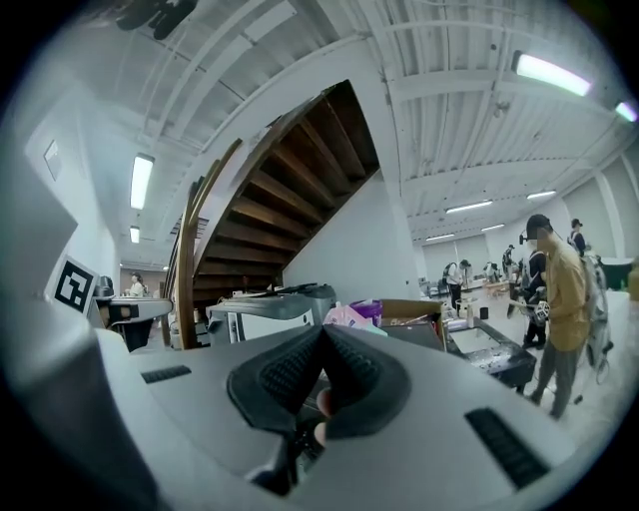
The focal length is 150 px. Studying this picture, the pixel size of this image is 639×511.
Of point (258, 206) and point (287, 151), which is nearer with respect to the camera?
point (287, 151)

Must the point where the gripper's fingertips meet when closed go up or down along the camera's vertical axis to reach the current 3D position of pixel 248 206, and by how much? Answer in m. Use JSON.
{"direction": "up", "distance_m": 0.469}

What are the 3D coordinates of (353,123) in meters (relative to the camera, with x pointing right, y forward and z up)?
(0.273, 1.132, 1.217)

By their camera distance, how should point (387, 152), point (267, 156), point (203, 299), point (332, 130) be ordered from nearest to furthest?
point (267, 156), point (332, 130), point (387, 152), point (203, 299)

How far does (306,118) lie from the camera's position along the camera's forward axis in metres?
0.934

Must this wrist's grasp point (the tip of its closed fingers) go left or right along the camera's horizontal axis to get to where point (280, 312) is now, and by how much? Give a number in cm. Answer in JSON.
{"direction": "left", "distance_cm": 23.5}

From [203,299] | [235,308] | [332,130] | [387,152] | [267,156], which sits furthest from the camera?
[203,299]

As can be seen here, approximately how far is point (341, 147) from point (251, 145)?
32.89 inches

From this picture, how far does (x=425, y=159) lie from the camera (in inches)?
65.07

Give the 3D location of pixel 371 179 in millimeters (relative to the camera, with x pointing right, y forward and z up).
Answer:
(620, 1813, 980)

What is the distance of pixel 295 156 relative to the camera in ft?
3.844

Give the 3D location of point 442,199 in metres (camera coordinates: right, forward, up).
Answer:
(2.574, 2.687, 1.193)

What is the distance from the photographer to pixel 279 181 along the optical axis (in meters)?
1.284

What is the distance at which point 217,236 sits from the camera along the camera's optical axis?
1.177m

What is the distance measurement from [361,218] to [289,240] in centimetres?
99.7

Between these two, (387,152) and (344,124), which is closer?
(344,124)

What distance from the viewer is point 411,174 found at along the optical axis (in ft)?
6.567

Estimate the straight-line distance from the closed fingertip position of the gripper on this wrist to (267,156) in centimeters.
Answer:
117.0

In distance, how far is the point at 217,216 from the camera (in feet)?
3.518

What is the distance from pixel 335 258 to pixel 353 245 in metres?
0.292

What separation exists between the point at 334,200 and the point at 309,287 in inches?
45.83

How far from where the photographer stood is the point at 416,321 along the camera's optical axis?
1004mm

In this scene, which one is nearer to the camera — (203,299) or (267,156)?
(267,156)

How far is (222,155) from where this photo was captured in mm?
1104

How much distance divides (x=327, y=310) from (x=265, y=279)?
1228mm

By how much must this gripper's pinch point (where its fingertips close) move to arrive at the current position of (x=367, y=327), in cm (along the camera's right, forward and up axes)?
(17.9, 44.6, -24.2)

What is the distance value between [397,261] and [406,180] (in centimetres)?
149.2
